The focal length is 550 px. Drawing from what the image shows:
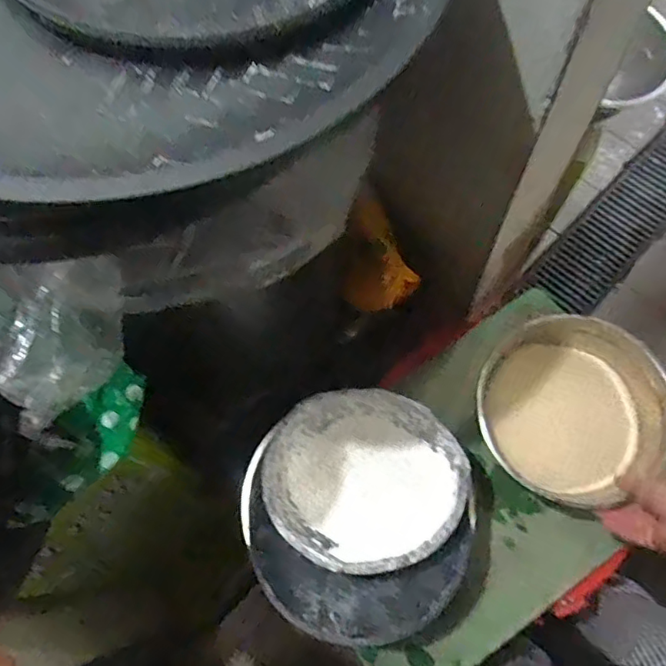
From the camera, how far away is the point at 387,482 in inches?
30.96

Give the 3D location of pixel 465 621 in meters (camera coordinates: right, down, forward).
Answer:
(0.194, 0.422, 0.806)

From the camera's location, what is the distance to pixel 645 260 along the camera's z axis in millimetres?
1690

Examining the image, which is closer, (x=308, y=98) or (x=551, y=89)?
(x=308, y=98)

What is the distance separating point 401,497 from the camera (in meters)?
0.769

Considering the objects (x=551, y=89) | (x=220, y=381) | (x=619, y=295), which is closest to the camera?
(x=551, y=89)

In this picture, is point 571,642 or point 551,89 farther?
point 571,642

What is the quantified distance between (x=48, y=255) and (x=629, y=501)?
742mm

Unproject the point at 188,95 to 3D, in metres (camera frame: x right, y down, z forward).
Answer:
(-0.088, -0.144, 0.335)

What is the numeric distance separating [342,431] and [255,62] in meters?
0.596

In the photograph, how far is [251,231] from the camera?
0.423m

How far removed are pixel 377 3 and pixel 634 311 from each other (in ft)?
5.275

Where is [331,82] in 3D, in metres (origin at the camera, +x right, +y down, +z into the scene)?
(-0.001, -0.152, 0.334)

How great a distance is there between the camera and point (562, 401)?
877 mm

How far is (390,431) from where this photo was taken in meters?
0.833

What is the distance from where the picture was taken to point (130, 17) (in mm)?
351

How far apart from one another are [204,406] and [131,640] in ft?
1.447

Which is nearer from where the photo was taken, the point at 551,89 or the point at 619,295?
the point at 551,89

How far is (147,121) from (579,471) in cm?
78.7

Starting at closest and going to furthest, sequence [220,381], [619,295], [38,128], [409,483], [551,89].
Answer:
[38,128], [551,89], [409,483], [220,381], [619,295]

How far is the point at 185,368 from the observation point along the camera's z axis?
95.4cm

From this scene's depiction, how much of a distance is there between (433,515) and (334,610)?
6.87 inches

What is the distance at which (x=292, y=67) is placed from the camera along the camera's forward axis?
0.344 m
